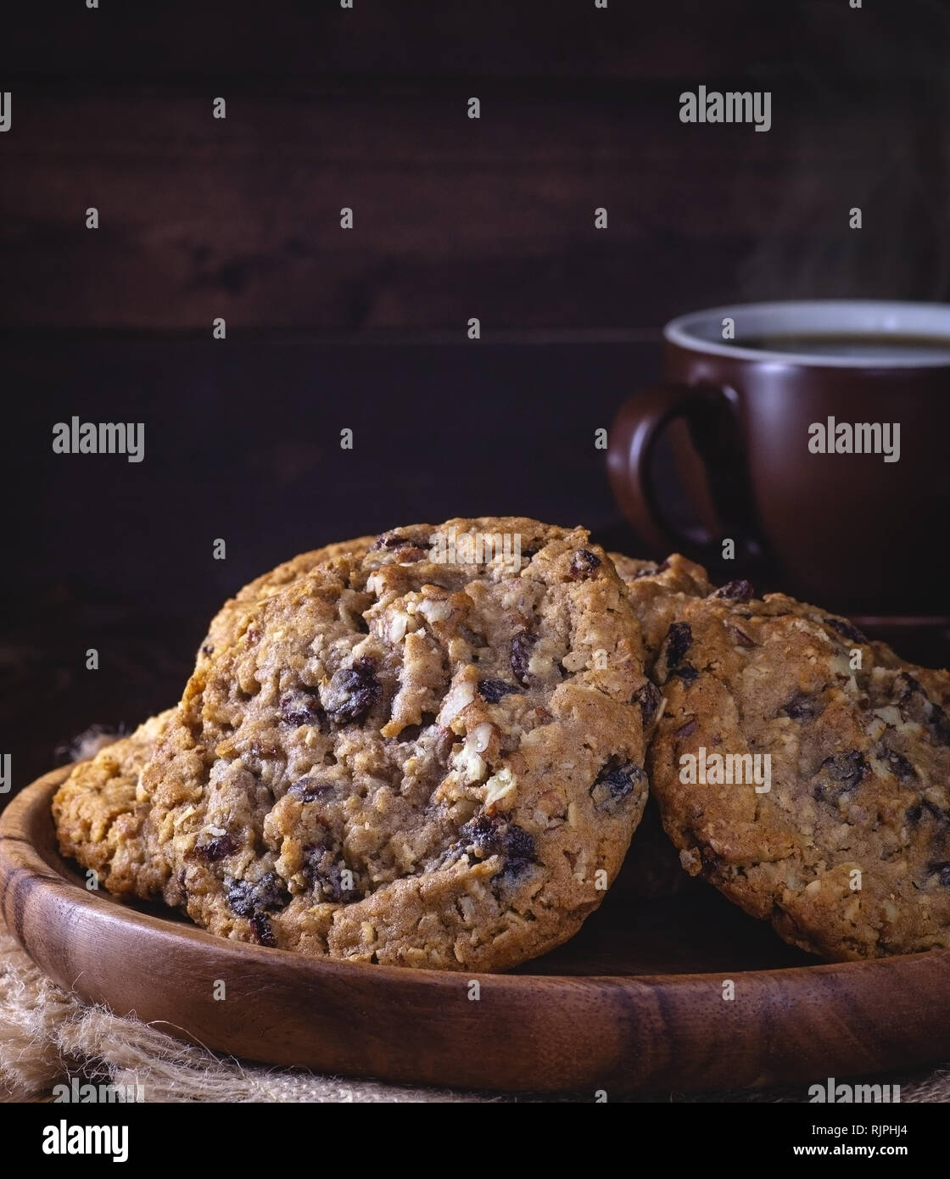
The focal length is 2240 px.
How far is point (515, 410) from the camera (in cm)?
68.6
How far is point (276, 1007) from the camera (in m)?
0.37
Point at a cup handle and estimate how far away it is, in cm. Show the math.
Position in the image: (713, 456)
Edge pixels: (647, 388), (746, 565)
Size in the image = √((746 − 647)² + (565 − 388)²) = 203 px
Physical size ≈ 4.7 cm
Depth = focal length × physical size ÷ size in the image = 2240 × 4.7 ÷ 203 = 51.9 cm
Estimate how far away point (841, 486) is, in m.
0.51
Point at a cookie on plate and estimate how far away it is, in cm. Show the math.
Position in the image: (414, 751)
Edge pixels: (166, 892), (637, 624)
Size in the image = √((637 − 166)² + (892 − 624)²) = 542 px
Physical size ≈ 9.5 cm
Depth = focal length × physical size ÷ size in the image = 2240 × 9.5 ÷ 542 = 39.3 cm
